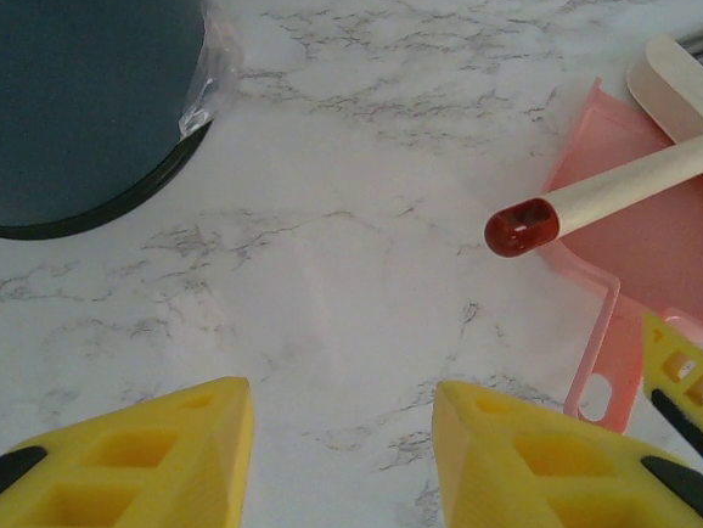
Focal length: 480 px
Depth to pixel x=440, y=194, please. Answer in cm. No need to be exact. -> Approximately 30 centimetres.
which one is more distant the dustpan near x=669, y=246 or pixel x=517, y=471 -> Farther: the dustpan near x=669, y=246
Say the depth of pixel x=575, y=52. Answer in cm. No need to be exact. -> 32 centimetres, roughly.
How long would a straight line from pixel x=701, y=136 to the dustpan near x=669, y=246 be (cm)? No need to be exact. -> The distance is about 6 centimetres.
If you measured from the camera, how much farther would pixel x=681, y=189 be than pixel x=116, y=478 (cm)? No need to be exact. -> About 23 centimetres further away.
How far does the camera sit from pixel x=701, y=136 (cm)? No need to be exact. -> I'd say 27 centimetres.
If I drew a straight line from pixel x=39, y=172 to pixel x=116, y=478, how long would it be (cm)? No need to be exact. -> Roughly 23 centimetres.
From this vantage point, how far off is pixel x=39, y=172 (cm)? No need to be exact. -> The depth is 24 centimetres.
